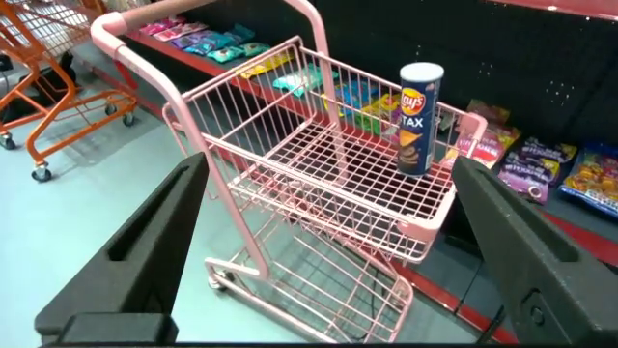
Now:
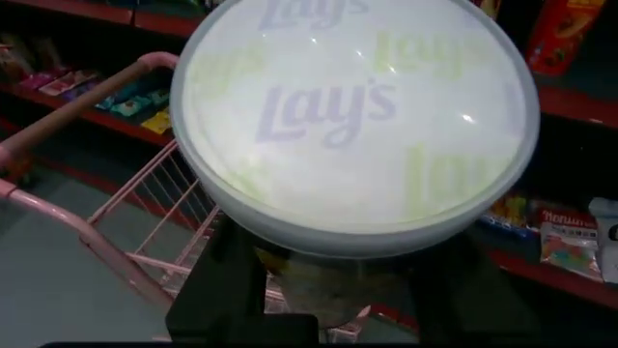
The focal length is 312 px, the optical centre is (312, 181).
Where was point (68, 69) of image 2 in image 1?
[178, 21]
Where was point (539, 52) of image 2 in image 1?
out of view
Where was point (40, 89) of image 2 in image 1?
[154, 35]
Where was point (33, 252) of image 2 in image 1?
[125, 178]
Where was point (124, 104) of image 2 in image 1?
[219, 52]
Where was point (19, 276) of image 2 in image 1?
[112, 194]
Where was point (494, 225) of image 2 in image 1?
[605, 211]
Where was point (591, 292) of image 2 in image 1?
out of view
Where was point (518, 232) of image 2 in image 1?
out of view
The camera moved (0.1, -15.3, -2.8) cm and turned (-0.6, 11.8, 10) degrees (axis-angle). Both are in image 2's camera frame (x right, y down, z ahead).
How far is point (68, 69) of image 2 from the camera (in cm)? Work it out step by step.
Same point in image 1: (178, 21)
Lens distortion: too large to triangulate
Estimated depth ≈ 136.2 cm
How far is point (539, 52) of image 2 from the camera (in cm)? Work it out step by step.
Same point in image 1: out of view, so can't triangulate
Estimated depth ≈ 54.9 cm
